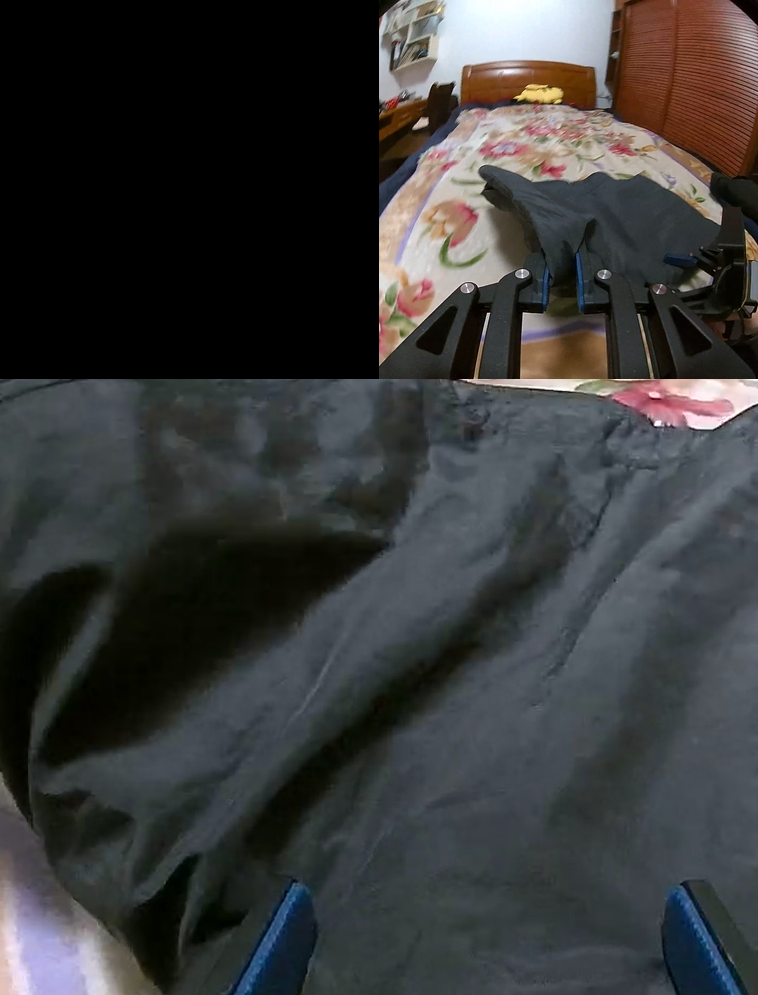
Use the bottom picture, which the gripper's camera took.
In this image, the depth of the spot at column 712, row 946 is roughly 88 millimeters.
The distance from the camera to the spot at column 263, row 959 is 93 millimeters.
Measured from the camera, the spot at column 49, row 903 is 197 millimeters away.
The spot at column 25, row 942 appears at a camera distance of 187 millimeters.
